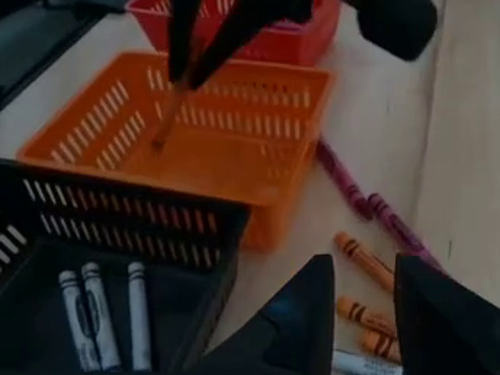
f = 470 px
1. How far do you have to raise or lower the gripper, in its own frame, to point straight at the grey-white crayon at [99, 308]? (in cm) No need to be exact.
For the arm to point straight at the grey-white crayon at [99, 308], its up/down shift in the gripper's own frame is 8 cm down.
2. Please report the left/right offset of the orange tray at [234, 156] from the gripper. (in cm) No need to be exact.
The horizontal offset in the image from the tool tip to the orange tray at [234, 156] is 7 cm to the left.
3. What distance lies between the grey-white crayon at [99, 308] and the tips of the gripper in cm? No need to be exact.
Distance from the claw tips to the grey-white crayon at [99, 308] is estimated at 18 cm.
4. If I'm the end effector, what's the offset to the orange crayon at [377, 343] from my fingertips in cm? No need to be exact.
The arm brings its fingertips to the orange crayon at [377, 343] by translating the gripper 2 cm to the right, 9 cm down and 9 cm forward.
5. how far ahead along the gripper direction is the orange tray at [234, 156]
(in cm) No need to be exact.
Looking down the gripper's axis, the fingertips are behind the orange tray at [234, 156] by 22 cm.
